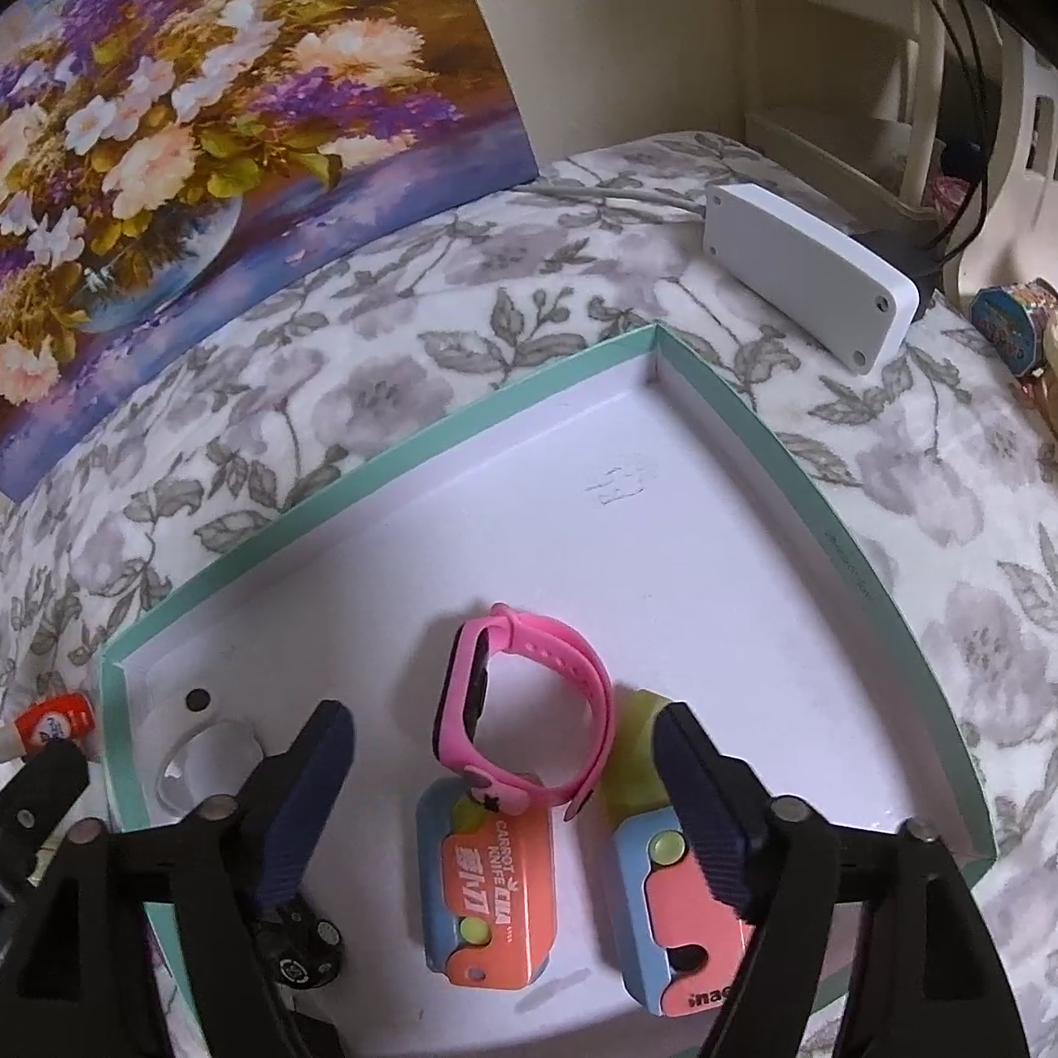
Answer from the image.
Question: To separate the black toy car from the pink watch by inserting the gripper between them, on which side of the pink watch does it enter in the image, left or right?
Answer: Left.

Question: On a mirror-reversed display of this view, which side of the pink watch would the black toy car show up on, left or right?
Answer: Right.

